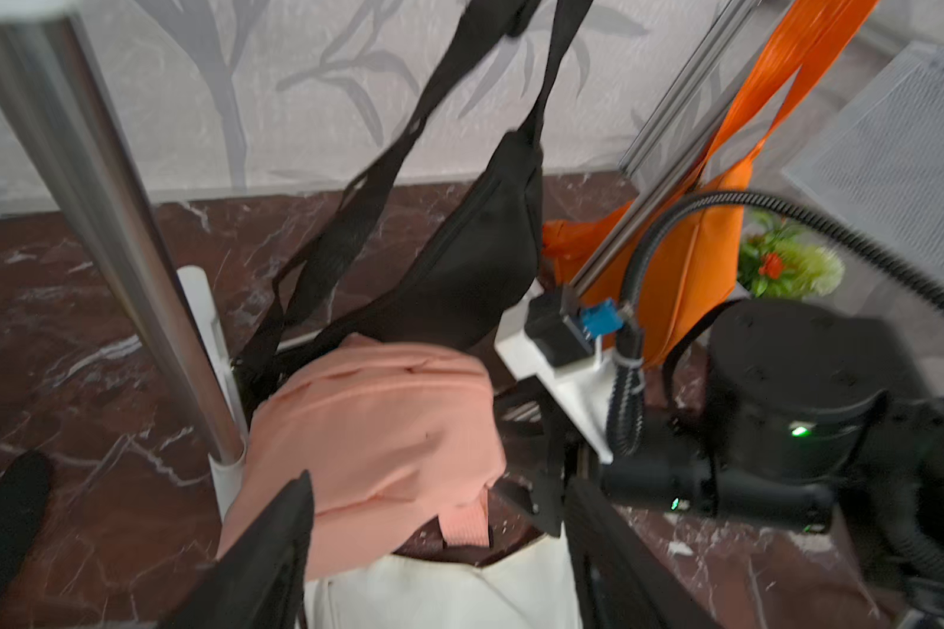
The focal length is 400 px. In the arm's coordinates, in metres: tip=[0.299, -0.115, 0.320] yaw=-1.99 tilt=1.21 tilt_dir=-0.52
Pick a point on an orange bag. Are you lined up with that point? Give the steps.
Orange bag: at (691, 276)
Where the gripper would land if it went straight down: (339, 604)
Offset right in the picture ≈ 0.253 m
Offset up in the picture ≈ 0.203 m
Picture right, in the arm's axes = (cos(yaw), sin(yaw)) = (cos(-1.99), sin(-1.99)) = (-0.407, -0.913)
Picture up, in the arm's axes = (-sin(yaw), cos(yaw)) = (0.913, -0.407)
Move = offset right × picture right + offset up × picture up = 0.253 × (-0.407, -0.913) + 0.203 × (0.913, -0.407) = (0.082, -0.314) m
Target = tip + move = (0.299, -0.115) + (0.082, -0.314) = (0.381, -0.429) m
Distance to move = √(0.082² + (-0.314)²) = 0.325 m
Lined up (within 0.02 m)? 0.325 ≥ 0.02, so no
